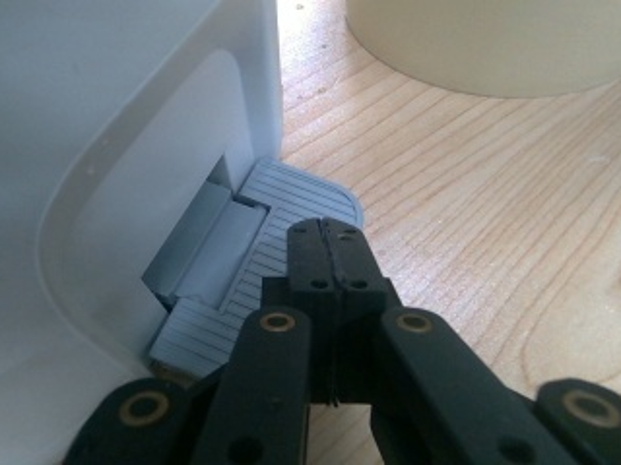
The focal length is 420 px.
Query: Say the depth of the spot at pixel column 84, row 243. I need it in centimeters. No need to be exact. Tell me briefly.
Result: I'd estimate 7 cm.
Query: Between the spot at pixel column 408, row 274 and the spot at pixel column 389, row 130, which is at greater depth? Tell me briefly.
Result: The spot at pixel column 389, row 130 lies farther out.
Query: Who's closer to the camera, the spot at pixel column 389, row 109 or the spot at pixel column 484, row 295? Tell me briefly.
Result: The spot at pixel column 484, row 295, by the look of it.
